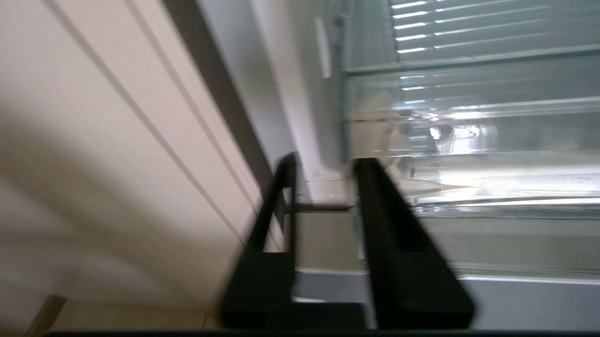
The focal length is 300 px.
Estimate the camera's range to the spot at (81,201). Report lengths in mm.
About 434 mm
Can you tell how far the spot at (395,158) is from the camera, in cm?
About 26.1 cm
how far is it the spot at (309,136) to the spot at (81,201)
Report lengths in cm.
About 37.4 cm
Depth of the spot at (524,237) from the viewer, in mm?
About 263 mm
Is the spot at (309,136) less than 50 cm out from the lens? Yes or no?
Yes
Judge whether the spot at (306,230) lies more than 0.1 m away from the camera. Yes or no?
Yes
